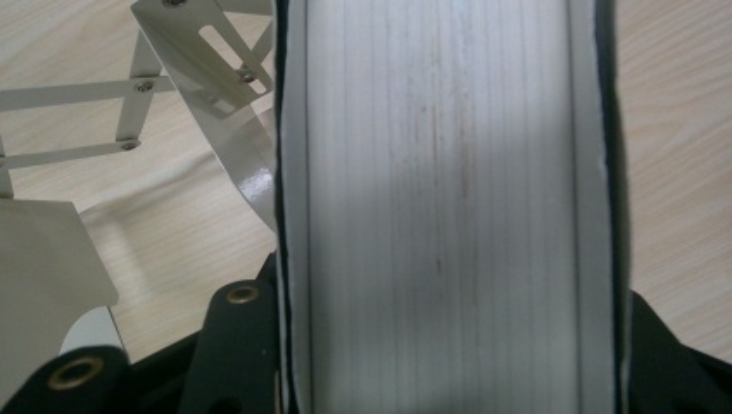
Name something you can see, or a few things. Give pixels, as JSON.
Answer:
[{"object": "metal rack", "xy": [251, 185]}]

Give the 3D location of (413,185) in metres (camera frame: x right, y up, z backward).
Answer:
(0.007, 0.003, -0.060)

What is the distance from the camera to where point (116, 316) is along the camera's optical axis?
0.275 meters

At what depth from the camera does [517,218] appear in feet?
0.190

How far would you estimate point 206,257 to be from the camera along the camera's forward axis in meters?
0.277

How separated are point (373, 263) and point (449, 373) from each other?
22 millimetres

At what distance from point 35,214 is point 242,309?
22.8cm

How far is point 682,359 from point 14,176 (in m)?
0.380

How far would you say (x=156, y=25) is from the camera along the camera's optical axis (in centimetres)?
14.0

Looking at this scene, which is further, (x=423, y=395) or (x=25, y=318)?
(x=25, y=318)

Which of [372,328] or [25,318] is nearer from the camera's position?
[372,328]

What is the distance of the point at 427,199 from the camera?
6.0cm

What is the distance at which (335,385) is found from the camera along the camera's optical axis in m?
0.063

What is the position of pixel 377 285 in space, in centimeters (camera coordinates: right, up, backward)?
(0.2, -1.3, -6.1)

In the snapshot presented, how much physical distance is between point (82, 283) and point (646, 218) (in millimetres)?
399

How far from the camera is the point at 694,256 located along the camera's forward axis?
0.288 metres

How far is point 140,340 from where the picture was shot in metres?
0.275

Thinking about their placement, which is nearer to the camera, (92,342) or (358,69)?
(358,69)
